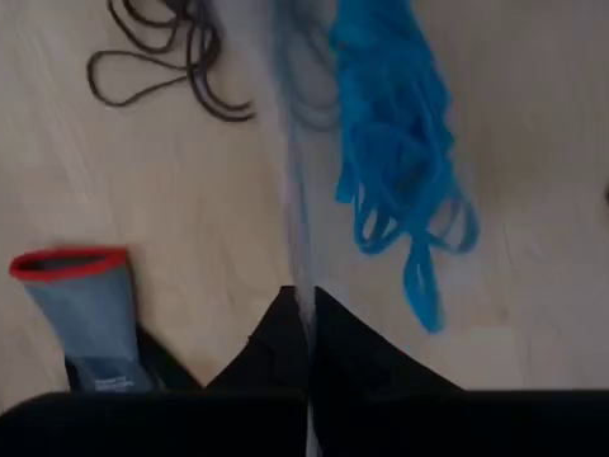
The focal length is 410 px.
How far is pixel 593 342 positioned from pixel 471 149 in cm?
10.7

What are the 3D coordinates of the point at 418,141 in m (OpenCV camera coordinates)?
(0.047, -0.036, 0.177)

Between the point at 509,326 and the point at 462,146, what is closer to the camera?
the point at 462,146

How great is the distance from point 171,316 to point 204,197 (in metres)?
0.086

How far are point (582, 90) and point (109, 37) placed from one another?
8.60 inches

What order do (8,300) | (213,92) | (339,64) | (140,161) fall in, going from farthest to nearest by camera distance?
(8,300), (140,161), (213,92), (339,64)

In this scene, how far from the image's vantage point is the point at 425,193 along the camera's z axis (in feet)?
0.608

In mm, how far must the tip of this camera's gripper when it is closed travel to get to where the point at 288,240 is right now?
111

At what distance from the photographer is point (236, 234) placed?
22.6 centimetres

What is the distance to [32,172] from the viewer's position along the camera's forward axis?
0.247 m

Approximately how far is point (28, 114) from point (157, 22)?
107mm

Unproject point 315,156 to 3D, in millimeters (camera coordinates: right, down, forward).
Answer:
(5, -35, 202)

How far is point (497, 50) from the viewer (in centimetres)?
17.1

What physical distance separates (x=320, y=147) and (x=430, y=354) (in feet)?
0.401

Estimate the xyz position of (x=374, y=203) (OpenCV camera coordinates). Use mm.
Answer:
(32, -11, 191)

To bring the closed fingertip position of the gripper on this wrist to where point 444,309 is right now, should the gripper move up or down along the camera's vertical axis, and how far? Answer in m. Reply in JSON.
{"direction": "down", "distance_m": 0.020}

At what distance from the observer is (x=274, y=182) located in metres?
0.211

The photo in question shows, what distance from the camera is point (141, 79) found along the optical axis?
0.688 ft

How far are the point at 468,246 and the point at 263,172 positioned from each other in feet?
0.346

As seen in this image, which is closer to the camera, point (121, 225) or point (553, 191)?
point (553, 191)

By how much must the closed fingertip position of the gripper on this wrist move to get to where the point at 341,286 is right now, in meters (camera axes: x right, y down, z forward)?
(0.019, 0.011, 0.111)

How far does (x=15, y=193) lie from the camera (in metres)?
0.256

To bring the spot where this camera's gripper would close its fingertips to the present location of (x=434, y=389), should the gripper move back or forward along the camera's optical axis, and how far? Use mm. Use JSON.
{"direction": "back", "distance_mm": 52}

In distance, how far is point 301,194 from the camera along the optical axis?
0.210 meters

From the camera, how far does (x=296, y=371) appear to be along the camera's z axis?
0.064 meters

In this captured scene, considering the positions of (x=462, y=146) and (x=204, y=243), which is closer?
(x=462, y=146)

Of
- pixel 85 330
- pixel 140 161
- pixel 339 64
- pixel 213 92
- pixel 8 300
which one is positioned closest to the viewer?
pixel 339 64
